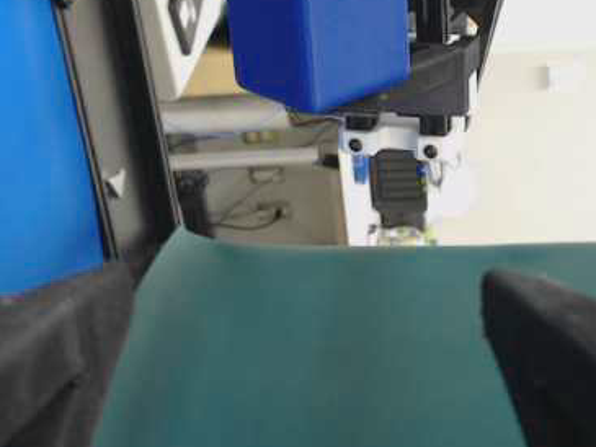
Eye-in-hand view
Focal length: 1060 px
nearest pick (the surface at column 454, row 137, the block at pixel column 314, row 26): the block at pixel column 314, row 26
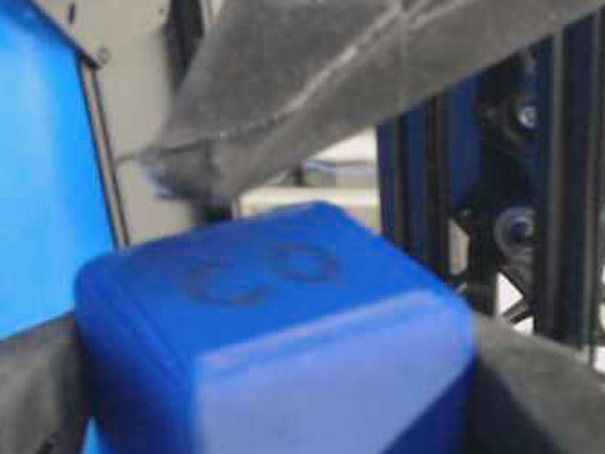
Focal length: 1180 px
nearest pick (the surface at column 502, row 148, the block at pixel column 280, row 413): the block at pixel column 280, row 413
